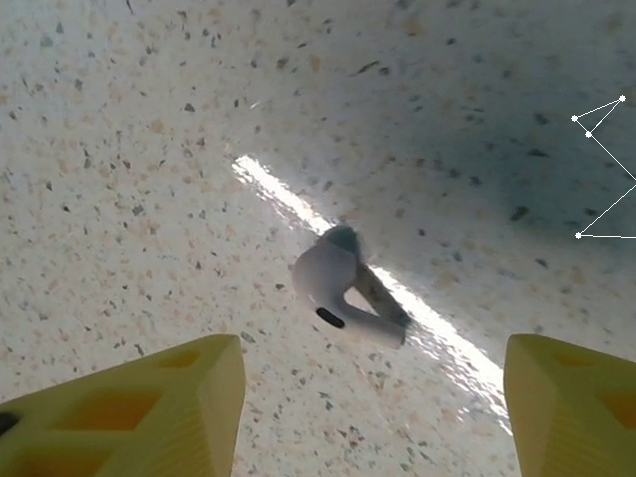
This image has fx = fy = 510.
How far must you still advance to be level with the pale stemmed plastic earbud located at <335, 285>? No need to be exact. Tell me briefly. Around 3 centimeters to go.
